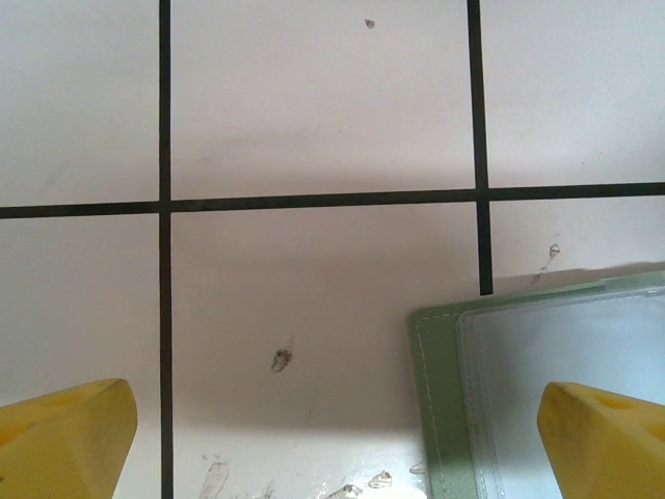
Q1. Next, the distance between pixel [597, 230] and pixel [201, 193]. I need it in mm.
A1. About 122 millimetres.

Q2. Could you work out the distance between pixel [202, 415] and pixel [585, 105]? I need it in mm.
A2. About 151 millimetres.

Q3. What's the depth to pixel [227, 190]? I need it in mm.
A3. About 130 millimetres.

Q4. Give the depth of pixel [202, 415] relative to the camera. I need it in mm.
A4. About 128 millimetres.

Q5. Could you tell me how far apart pixel [227, 190] and pixel [185, 324] really are? I need it in mm.
A5. About 44 millimetres.

Q6. Where along the depth axis is pixel [185, 324], counting from the camera? I need it in mm.
A6. About 129 millimetres.

Q7. how about pixel [561, 353], is it farther than 70 millimetres from the camera
True or false?
A7. True.

Q8. Give the depth of pixel [597, 230] relative to the camera. I need it in mm.
A8. About 122 millimetres.

